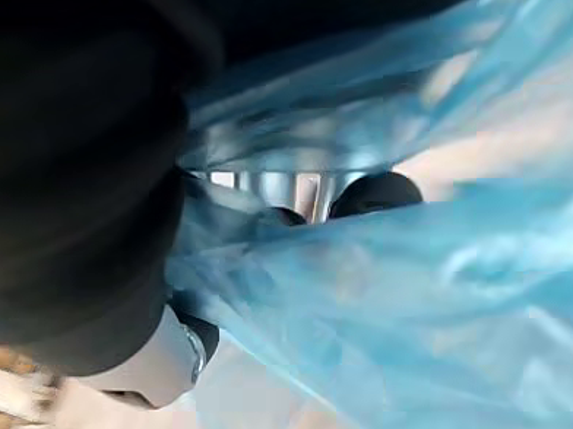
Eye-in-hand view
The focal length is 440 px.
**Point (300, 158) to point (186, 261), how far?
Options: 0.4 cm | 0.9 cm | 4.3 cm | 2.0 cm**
4.3 cm

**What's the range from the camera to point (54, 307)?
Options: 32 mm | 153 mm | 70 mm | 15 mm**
70 mm

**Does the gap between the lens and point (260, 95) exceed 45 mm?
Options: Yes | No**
Yes

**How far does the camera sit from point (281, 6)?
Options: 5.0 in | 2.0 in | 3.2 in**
3.2 in

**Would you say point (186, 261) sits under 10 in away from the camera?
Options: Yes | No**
Yes

